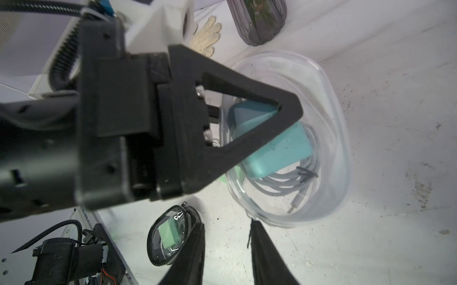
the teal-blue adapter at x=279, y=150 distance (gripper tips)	5.5 cm
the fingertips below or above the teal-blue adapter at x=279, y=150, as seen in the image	below
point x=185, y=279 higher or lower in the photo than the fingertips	lower
